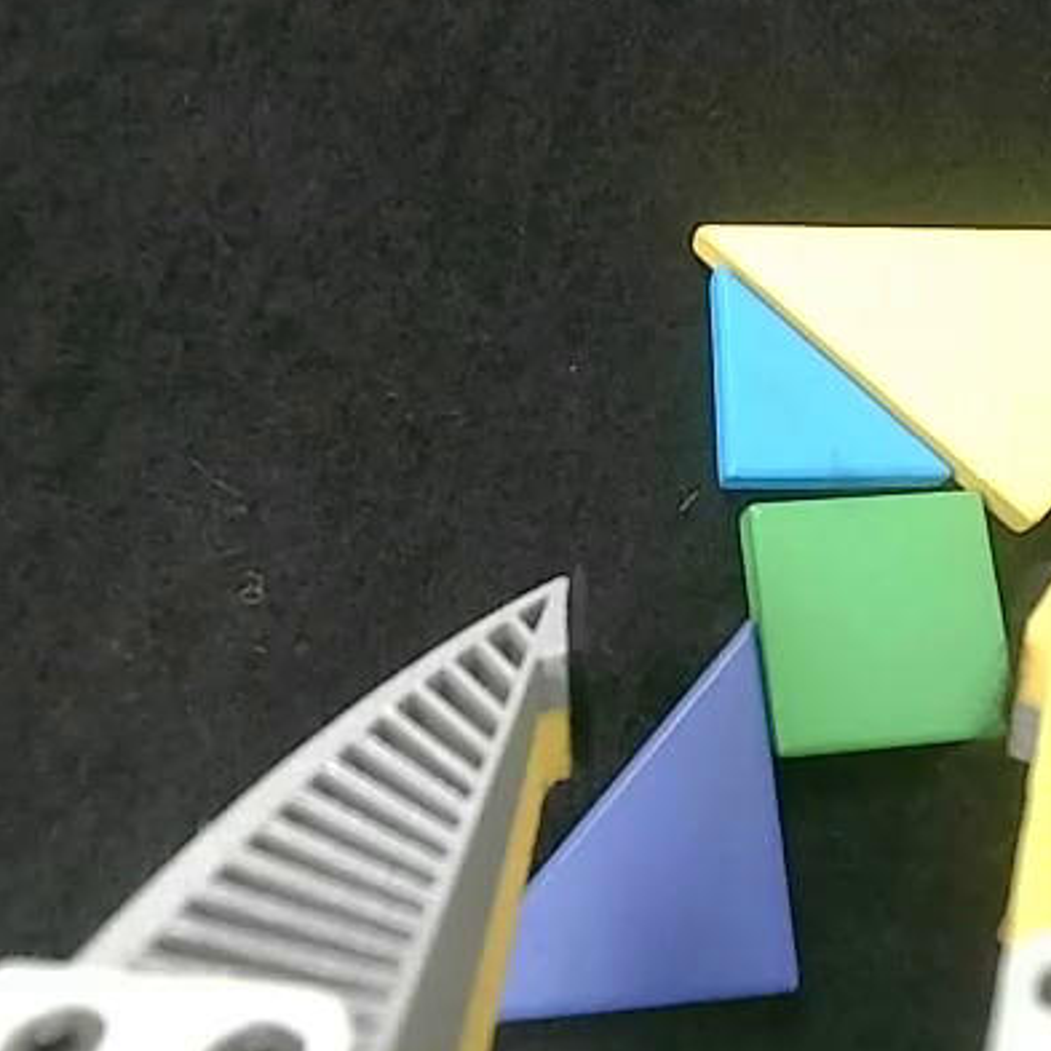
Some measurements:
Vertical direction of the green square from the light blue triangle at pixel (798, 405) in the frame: down
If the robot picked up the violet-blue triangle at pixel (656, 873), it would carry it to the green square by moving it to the right in the frame.
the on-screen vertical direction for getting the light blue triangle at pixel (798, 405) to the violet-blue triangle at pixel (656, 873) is down
